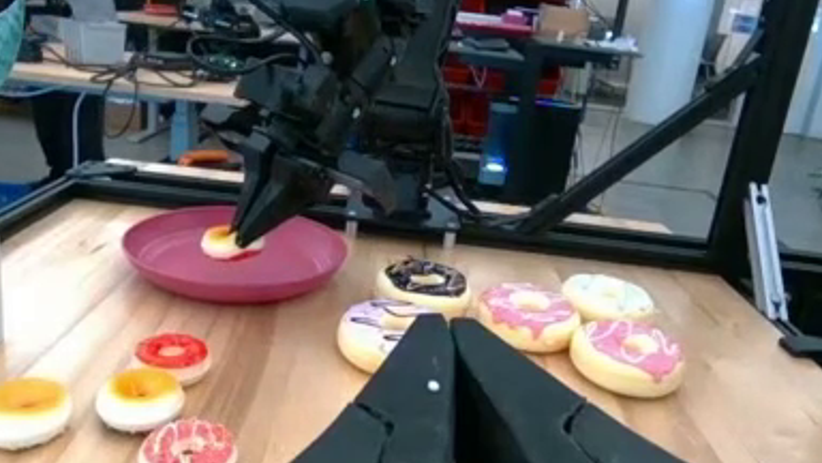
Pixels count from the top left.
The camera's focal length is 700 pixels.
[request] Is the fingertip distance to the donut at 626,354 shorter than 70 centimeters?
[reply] Yes
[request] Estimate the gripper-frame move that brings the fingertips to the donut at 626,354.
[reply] Right by 15.9 centimeters / down by 19.4 centimeters / forward by 34.0 centimeters
